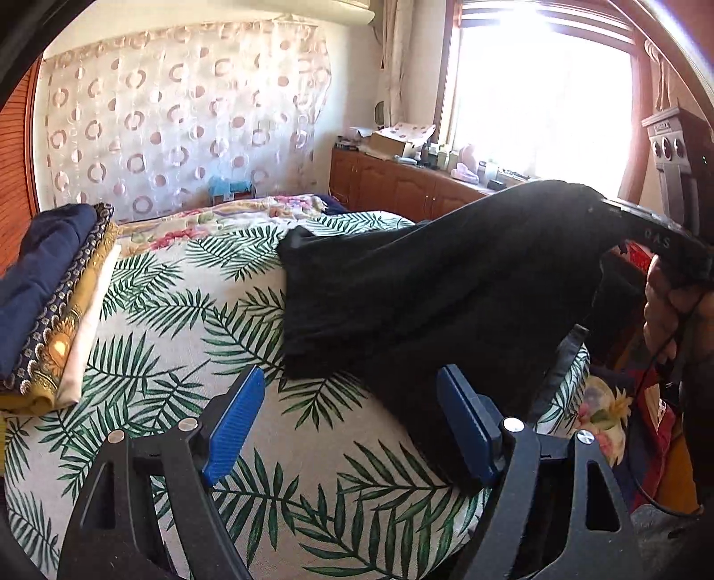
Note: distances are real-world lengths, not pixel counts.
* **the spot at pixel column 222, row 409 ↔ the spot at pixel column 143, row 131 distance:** 78.0 inches.
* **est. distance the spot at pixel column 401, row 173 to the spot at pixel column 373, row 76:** 44.3 inches.
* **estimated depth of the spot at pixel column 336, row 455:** 5.9 inches.
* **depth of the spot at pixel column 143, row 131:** 44.1 inches.
